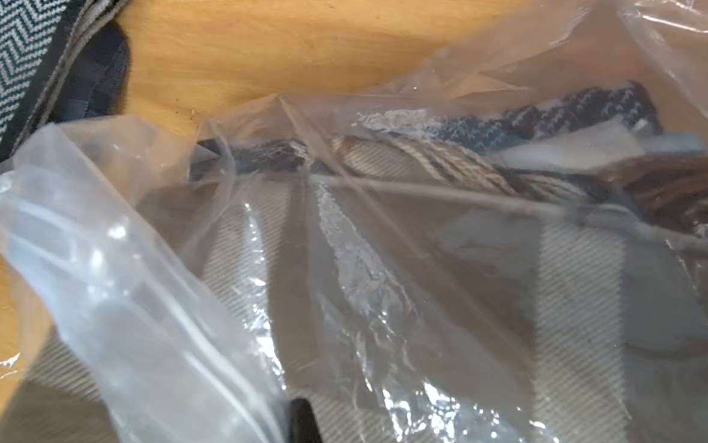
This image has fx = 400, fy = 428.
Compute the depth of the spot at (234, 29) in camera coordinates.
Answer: about 37.4 centimetres
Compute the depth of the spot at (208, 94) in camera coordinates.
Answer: about 35.7 centimetres
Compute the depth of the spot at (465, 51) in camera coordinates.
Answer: about 36.2 centimetres
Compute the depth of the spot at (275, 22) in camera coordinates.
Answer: about 37.5 centimetres
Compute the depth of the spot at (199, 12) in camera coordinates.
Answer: about 37.9 centimetres
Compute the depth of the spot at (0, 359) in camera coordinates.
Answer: about 30.5 centimetres
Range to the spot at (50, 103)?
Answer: about 31.2 centimetres
